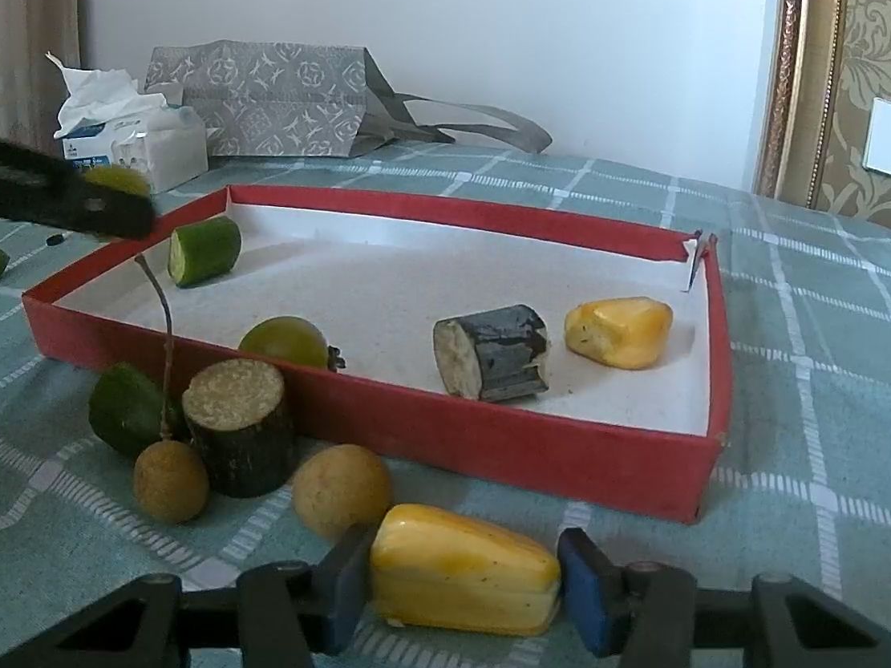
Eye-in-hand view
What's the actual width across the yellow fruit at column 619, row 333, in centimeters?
3.0 centimeters
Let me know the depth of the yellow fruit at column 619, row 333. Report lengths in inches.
9.6 inches
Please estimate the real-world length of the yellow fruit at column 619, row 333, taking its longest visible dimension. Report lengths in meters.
0.046 meters
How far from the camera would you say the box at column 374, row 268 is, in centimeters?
33.5 centimeters
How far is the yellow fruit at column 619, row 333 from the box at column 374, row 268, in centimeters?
15.5 centimeters
